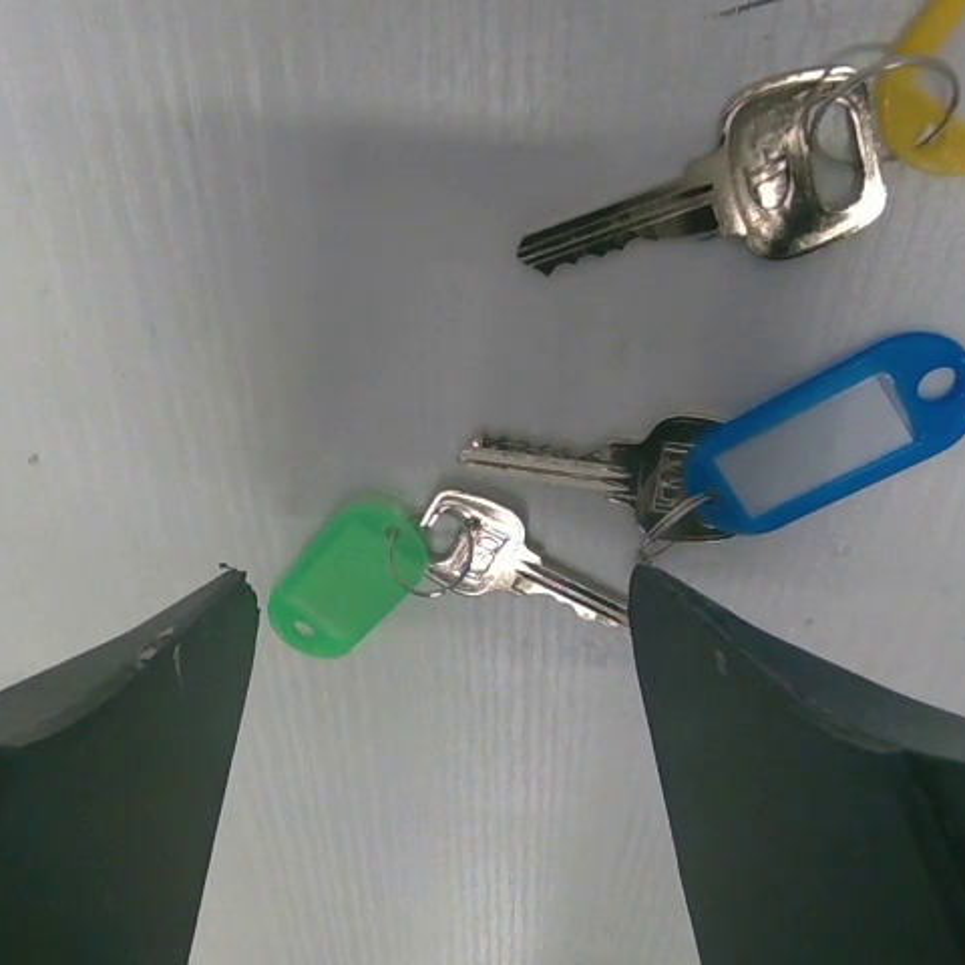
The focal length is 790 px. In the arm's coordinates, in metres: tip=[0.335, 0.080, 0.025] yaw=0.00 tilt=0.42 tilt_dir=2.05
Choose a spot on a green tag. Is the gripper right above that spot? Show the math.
Green tag: pixel (332, 598)
Spot straight below the gripper: (458, 539)
Error right in the image ≈ -0.027 m
Error up in the image ≈ -0.016 m
Image right, in the arm's axes = (cos(yaw), sin(yaw)) = (cos(0.00), sin(0.00)) = (1.000, 0.000)
Image up, in the arm's axes = (-sin(yaw), cos(yaw)) = (0.000, 1.000)
Move = error right × image right + error up × image up = -0.027 × (1.000, 0.000) + (-0.016) × (0.000, 1.000) = (-0.027, -0.016) m
Goal = tip + move = (0.335, 0.080) + (-0.027, -0.016) = (0.308, 0.064) m
Length of the move = √((-0.027)² + (-0.016)²) = 0.031 m
Lined up (within 0.02 m)? 0.031 ≥ 0.02, so no
